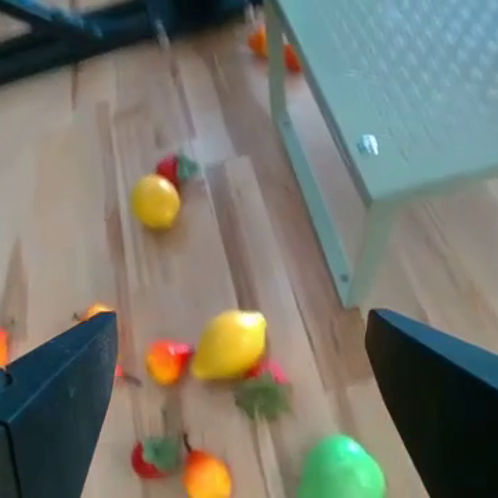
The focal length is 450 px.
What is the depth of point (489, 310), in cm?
31.7
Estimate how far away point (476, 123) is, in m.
0.216
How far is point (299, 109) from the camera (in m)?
0.446
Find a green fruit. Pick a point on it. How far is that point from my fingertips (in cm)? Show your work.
Where the fingertips would meet: pixel (251, 325), depth ≈ 10.9 cm
Green fruit: pixel (342, 475), depth ≈ 26.9 cm
Ahead = object depth - fingertip depth = 26.9 - 10.9 = 16.0 cm
Right of the fingertips ≈ 7.0 cm
Down from the fingertips ≈ 11.8 cm
Straight-line distance = √(ahead² + right² + down²) = √(16.0² + 7.0² + 11.8²) = 21.1 cm
